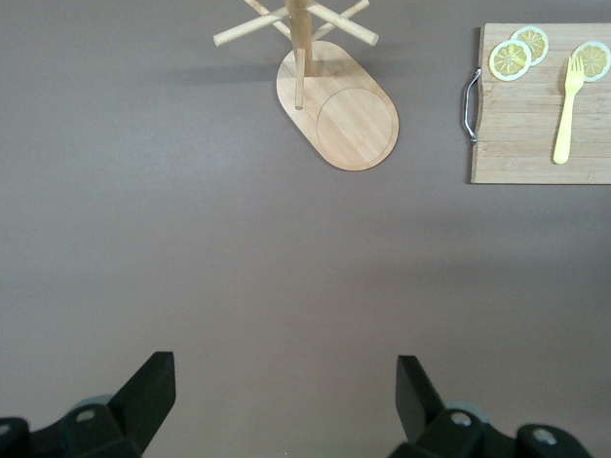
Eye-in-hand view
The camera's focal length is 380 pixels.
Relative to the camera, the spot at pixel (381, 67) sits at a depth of fifty-nine centimetres.
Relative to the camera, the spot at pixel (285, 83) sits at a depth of fifty-nine centimetres.
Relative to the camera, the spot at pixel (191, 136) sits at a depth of sixty-one centimetres.
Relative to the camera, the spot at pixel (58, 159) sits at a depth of sixty-two centimetres.
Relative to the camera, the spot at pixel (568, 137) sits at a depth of fifty-eight centimetres.
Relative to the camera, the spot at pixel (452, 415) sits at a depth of eleven centimetres.
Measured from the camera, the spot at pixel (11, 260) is sixty-five centimetres away.
